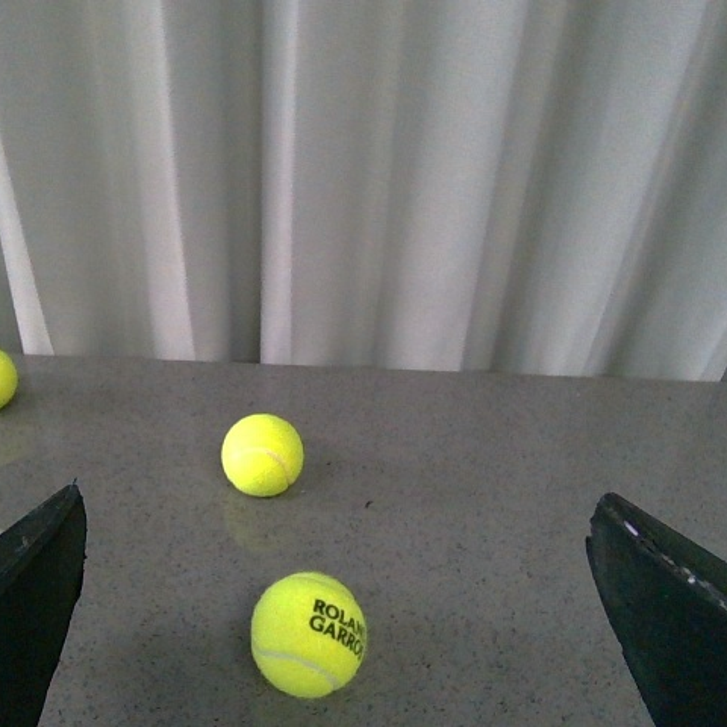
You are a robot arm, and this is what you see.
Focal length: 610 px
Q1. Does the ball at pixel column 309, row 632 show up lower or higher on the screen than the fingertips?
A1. lower

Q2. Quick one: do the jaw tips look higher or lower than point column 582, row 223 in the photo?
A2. lower

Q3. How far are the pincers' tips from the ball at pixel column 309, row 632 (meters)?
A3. 0.263 m

